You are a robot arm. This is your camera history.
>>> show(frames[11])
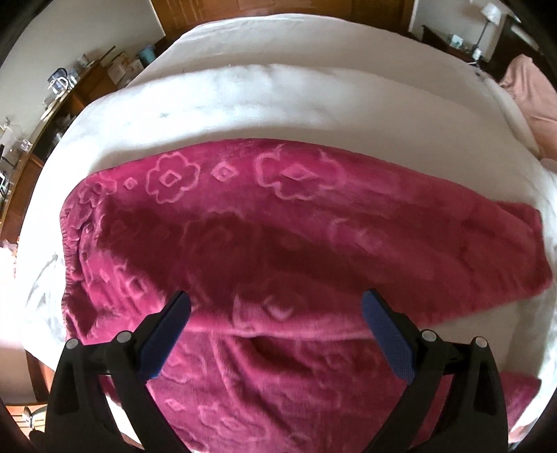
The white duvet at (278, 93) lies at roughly 277 mm from the camera.
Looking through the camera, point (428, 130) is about 248 mm away.
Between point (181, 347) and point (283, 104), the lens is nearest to point (181, 347).
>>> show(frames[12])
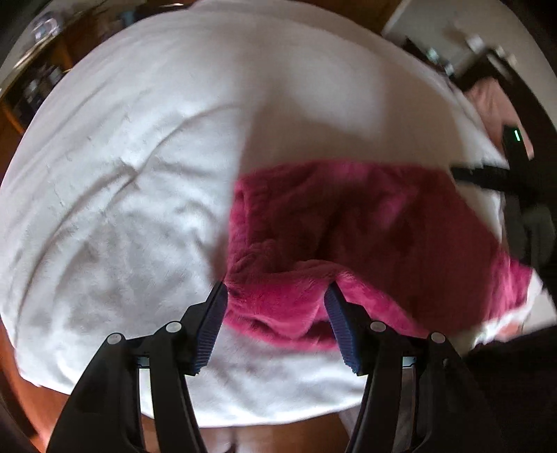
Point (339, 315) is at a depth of 96 mm.
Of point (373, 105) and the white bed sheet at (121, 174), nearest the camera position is the white bed sheet at (121, 174).
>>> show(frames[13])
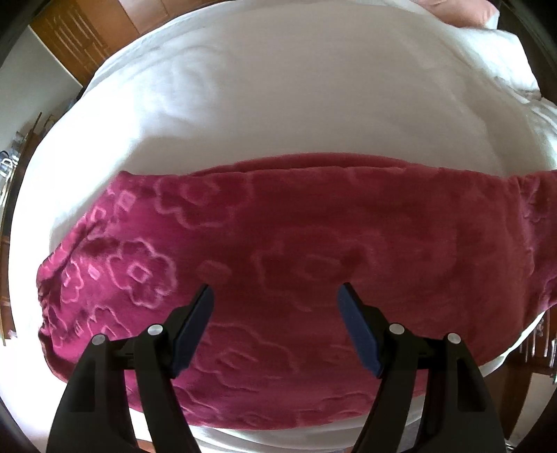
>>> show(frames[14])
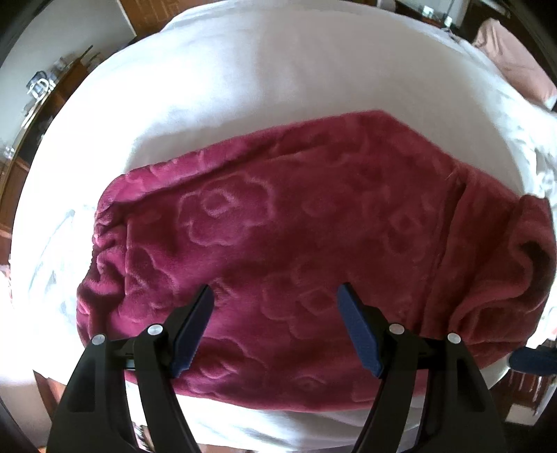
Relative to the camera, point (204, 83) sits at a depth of 305 mm.
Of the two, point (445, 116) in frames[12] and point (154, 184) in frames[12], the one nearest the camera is point (154, 184) in frames[12].
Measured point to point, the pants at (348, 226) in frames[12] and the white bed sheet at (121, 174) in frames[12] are 261 mm apart.
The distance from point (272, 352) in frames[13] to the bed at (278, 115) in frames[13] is 268 mm.
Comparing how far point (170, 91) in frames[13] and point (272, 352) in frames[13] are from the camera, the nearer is point (272, 352) in frames[13].
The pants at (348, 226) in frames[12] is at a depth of 210 mm.
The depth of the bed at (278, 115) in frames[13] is 231 mm.
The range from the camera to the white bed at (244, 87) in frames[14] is 296 mm.
